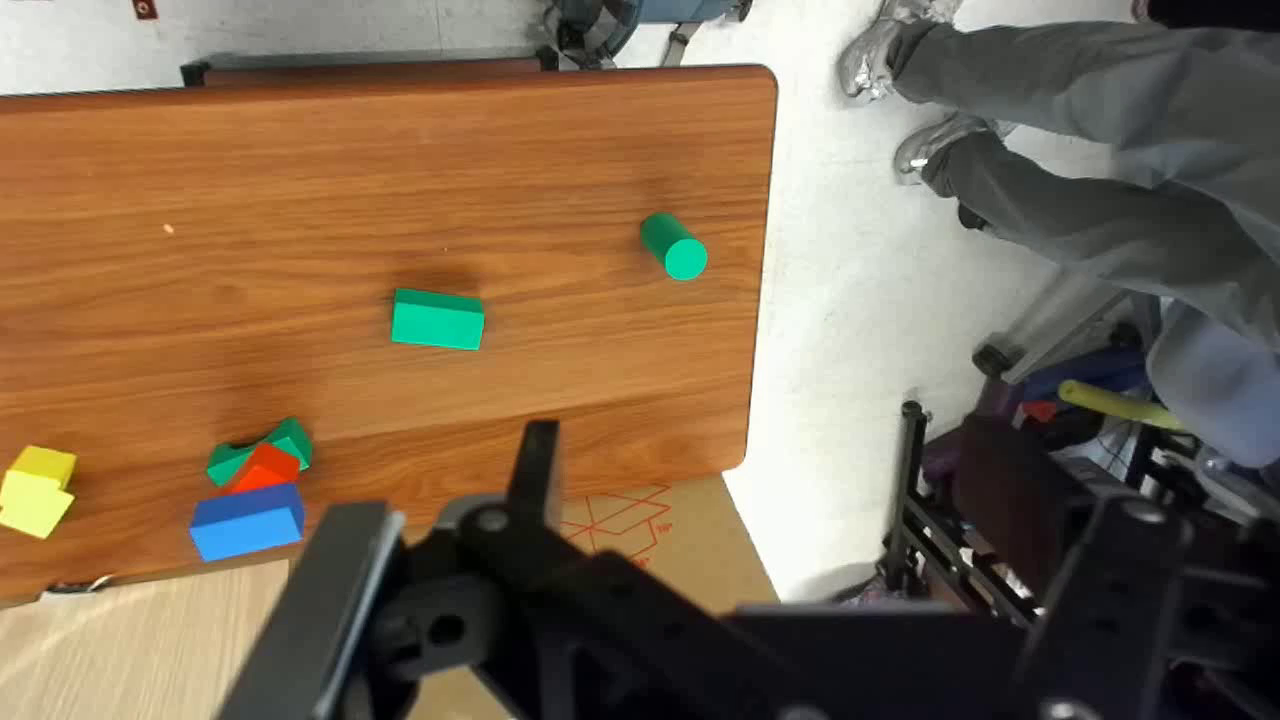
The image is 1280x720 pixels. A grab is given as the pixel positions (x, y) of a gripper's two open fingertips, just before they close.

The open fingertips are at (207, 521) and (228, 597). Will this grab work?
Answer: No

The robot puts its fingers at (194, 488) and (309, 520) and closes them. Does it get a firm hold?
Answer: Yes

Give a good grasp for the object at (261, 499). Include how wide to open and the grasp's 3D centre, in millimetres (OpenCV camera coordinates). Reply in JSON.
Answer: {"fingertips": [[198, 474], [300, 532]], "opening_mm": 78, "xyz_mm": [-261, 95, 492]}

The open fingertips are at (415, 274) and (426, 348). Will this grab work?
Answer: Yes

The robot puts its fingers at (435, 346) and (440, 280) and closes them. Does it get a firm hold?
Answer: Yes

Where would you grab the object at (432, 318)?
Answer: [[375, 327], [496, 299]]

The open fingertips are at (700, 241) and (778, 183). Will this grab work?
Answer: No

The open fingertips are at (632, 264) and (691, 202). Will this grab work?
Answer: Yes

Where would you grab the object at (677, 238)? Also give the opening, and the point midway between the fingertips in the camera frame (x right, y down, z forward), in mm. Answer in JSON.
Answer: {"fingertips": [[645, 268], [700, 220]], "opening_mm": 51, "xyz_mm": [21, -84, 516]}

